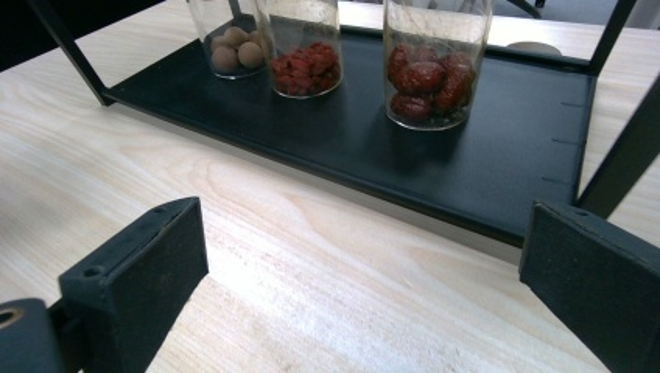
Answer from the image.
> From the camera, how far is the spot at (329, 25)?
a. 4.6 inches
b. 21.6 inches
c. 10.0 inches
c. 10.0 inches
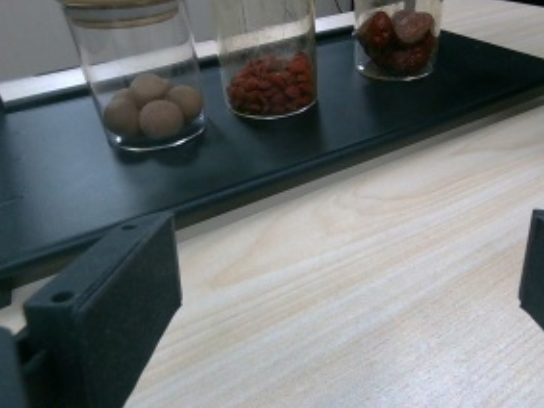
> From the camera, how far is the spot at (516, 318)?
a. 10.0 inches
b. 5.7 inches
b. 5.7 inches
